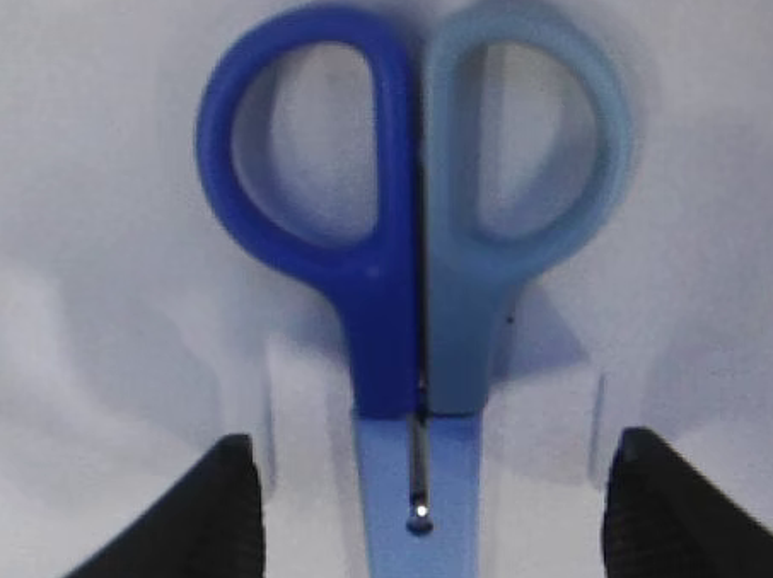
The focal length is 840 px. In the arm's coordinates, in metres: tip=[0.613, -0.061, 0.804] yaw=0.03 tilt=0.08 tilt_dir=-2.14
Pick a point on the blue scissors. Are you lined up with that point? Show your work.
Blue scissors: pixel (415, 277)
Spot straight below the gripper: (429, 454)
Error right in the picture ≈ -0.002 m
Error up in the picture ≈ 0.028 m
Picture right, in the arm's axes = (cos(yaw), sin(yaw)) = (cos(0.03), sin(0.03)) = (1.000, 0.030)
Picture up, in the arm's axes = (-sin(yaw), cos(yaw)) = (-0.030, 1.000)
Move = error right · picture right + error up · picture up = -0.002 · (1.000, 0.030) + 0.028 · (-0.030, 1.000) = (-0.003, 0.028) m
Goal = tip + move = (0.613, -0.061) + (-0.003, 0.028) = (0.610, -0.033) m
Distance to move = √((-0.003)² + 0.028²) = 0.028 m
Lined up (within 0.02 m)? 0.028 ≥ 0.02, so no
